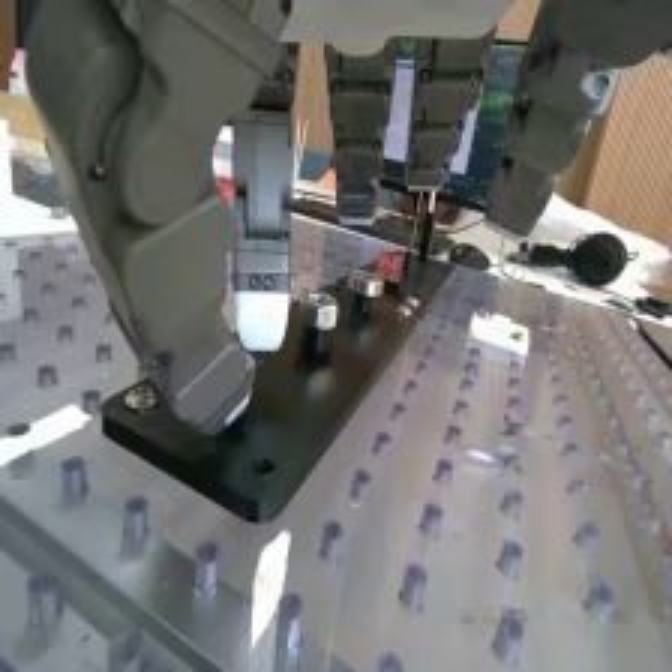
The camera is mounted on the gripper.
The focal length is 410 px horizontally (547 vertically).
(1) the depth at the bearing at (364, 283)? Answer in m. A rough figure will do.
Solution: Approx. 0.26 meters
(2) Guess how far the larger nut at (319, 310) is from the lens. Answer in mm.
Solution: Approx. 195 millimeters
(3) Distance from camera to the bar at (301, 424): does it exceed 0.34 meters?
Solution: No
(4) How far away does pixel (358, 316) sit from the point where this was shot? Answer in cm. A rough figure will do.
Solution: Approx. 25 centimeters
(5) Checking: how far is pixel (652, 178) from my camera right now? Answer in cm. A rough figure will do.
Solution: Approx. 213 centimeters
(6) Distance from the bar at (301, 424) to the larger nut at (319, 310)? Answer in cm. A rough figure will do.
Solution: Approx. 6 centimeters
